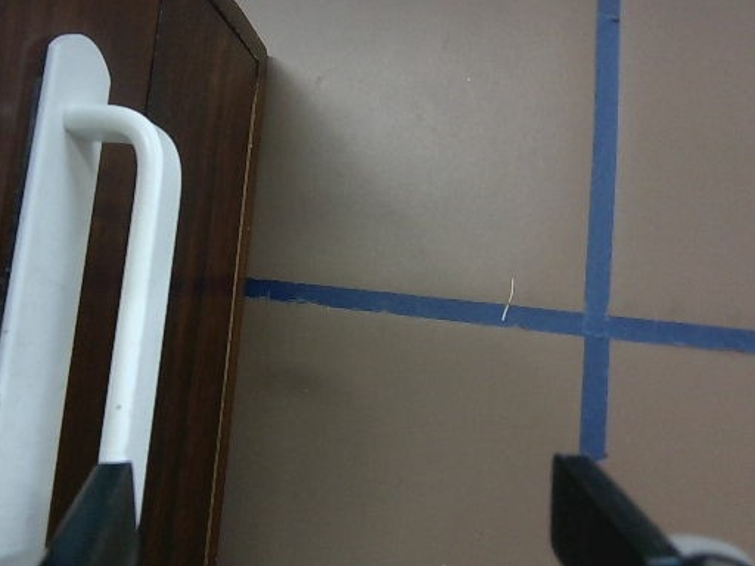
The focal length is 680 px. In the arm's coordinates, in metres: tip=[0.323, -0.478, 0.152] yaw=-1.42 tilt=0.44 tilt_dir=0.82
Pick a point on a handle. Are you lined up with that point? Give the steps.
Handle: pixel (75, 118)
Going straight down, the gripper lands at: (414, 436)
Offset right in the image ≈ -0.066 m
Offset up in the image ≈ 0.092 m
Image right, in the arm's axes = (cos(yaw), sin(yaw)) = (cos(-1.42), sin(-1.42)) = (0.150, -0.989)
Image up, in the arm's axes = (-sin(yaw), cos(yaw)) = (0.989, 0.150)
Move = offset right × image right + offset up × image up = -0.066 × (0.150, -0.989) + 0.092 × (0.989, 0.150) = (0.081, 0.079) m
Target = tip + move = (0.323, -0.478) + (0.081, 0.079) = (0.404, -0.399) m
Distance to move = √(0.081² + 0.079²) = 0.113 m
Lined up (within 0.02 m)? 0.113 ≥ 0.02, so no
